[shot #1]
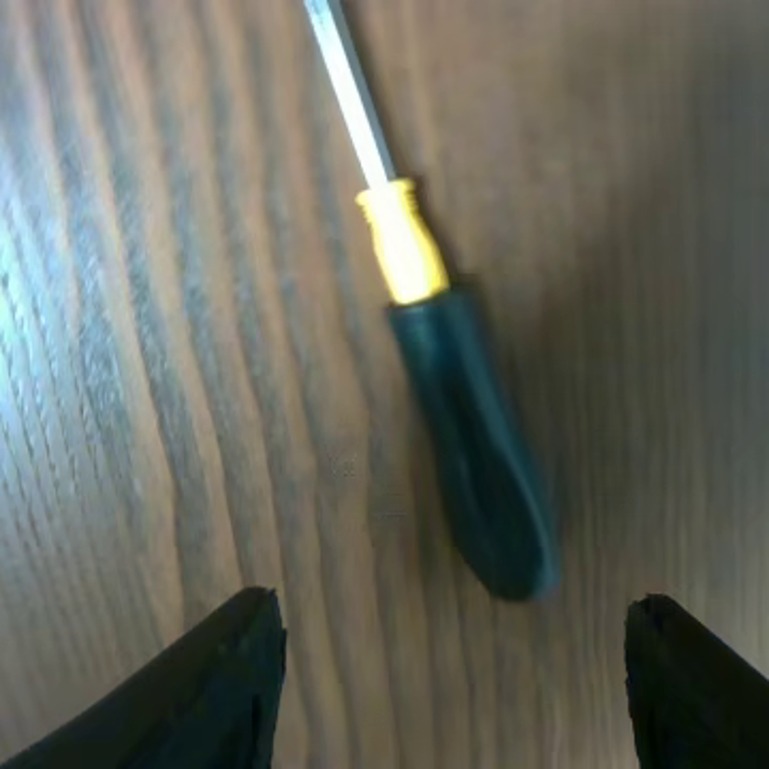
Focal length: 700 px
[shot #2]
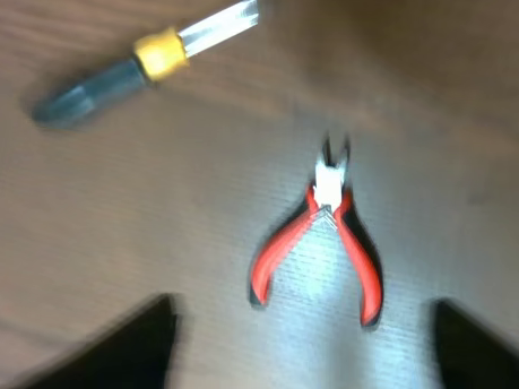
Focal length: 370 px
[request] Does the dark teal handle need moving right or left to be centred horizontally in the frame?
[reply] Right.
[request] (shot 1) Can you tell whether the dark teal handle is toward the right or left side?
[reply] Right.
